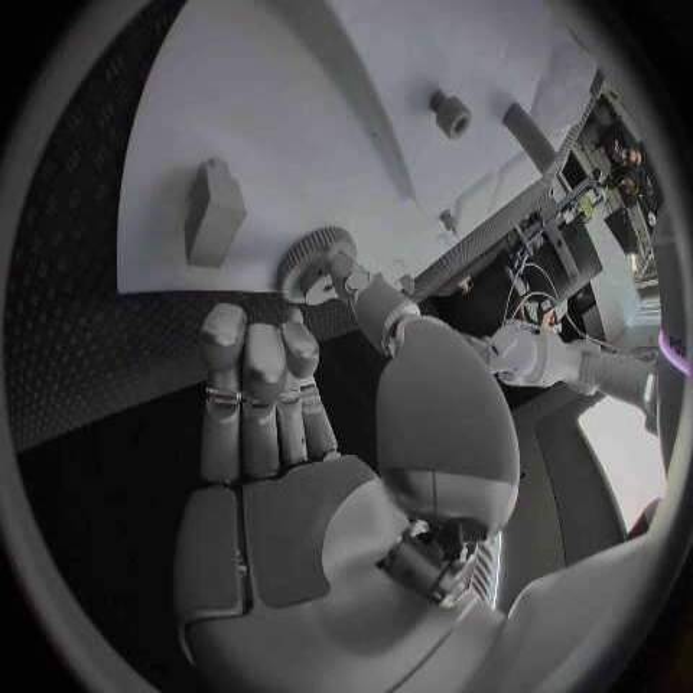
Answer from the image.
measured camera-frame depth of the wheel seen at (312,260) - 11.7 centimeters
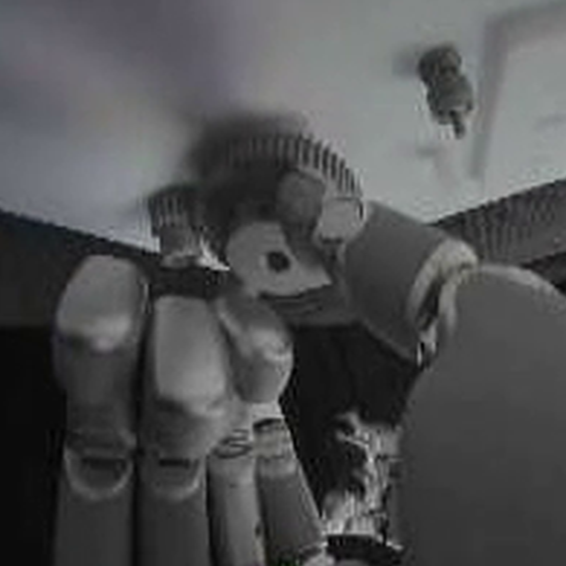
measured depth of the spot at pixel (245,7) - 8.4 centimeters
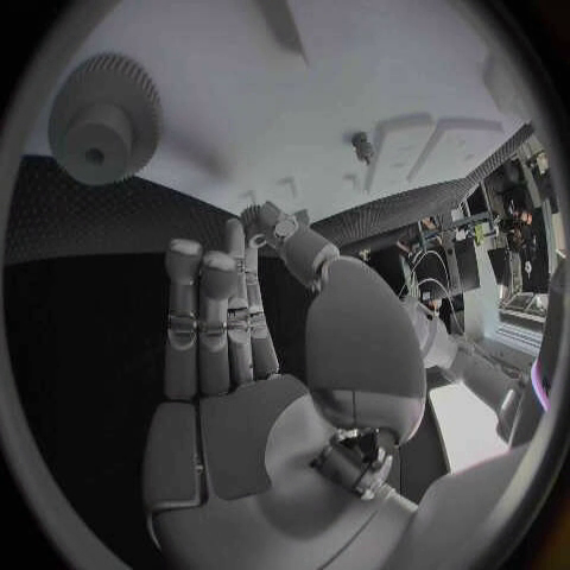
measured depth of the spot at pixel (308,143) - 10.3 centimeters
